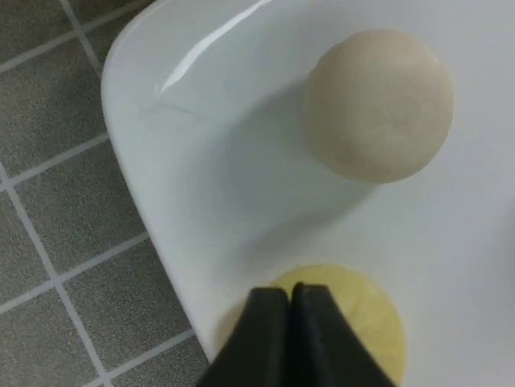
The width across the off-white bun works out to 2.0 in.
